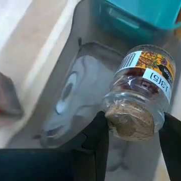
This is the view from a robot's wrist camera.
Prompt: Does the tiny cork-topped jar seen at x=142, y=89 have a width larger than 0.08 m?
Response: No

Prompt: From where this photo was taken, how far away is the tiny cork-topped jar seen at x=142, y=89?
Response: It's 3.5 in away.

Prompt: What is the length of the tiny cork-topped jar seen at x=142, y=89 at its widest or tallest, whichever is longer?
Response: Somewhere around 2.5 in.

